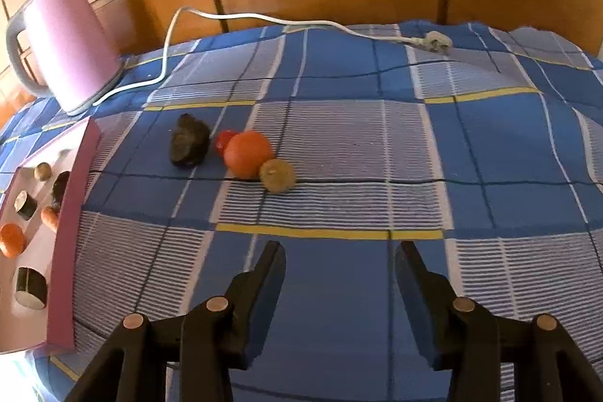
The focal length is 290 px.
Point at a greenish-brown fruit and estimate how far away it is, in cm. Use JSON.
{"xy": [277, 175], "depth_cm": 20.8}
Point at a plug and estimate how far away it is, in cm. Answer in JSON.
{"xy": [436, 42], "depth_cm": 33.9}
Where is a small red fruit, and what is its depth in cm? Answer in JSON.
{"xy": [223, 139], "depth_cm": 24.0}
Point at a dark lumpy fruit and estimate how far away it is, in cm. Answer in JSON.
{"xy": [189, 141], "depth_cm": 23.3}
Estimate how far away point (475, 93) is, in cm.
27.2
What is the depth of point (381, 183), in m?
0.222
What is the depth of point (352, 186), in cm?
22.1
